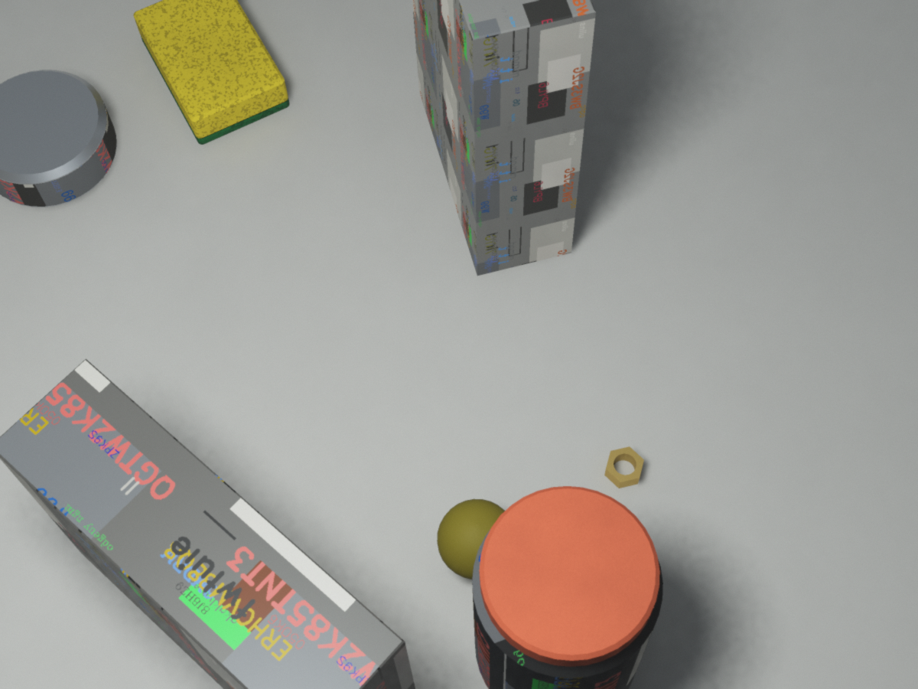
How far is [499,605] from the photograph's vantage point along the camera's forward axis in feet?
1.992

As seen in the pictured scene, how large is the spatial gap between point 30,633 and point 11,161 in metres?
0.285

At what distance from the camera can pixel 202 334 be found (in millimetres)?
824

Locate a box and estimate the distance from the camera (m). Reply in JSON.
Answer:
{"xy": [508, 118], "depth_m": 0.700}

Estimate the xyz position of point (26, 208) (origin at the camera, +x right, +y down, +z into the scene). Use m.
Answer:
(-0.270, -0.085, 0.866)

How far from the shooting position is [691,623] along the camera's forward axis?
74.1 centimetres

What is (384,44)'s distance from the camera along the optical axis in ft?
3.007

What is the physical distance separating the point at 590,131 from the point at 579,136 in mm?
154

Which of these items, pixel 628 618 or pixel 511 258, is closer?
pixel 628 618

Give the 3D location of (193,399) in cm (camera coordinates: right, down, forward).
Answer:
(-15.4, 3.2, 80.5)

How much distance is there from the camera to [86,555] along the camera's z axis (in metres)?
0.739

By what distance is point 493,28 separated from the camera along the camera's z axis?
0.639 m

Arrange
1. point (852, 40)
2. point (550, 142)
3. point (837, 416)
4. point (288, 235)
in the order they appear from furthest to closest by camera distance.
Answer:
1. point (852, 40)
2. point (288, 235)
3. point (837, 416)
4. point (550, 142)

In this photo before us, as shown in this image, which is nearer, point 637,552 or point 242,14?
point 637,552

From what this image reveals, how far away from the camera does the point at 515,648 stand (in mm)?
615

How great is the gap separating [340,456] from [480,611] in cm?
18.9

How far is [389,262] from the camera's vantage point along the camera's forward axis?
0.843 metres

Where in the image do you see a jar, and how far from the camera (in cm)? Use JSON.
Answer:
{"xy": [564, 593], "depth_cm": 60.9}

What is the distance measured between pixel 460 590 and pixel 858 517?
0.223 meters
